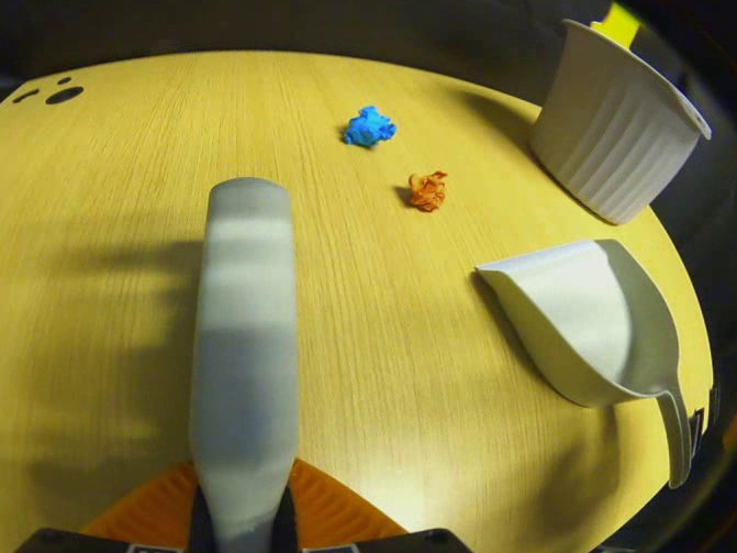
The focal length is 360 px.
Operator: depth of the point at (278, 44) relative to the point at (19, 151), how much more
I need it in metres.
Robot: 0.224 m.
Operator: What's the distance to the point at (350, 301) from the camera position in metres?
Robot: 0.210 m.
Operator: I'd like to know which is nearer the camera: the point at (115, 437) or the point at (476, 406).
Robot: The point at (115, 437).
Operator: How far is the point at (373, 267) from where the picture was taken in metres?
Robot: 0.229 m.
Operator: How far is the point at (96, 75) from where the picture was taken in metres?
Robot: 0.317 m.
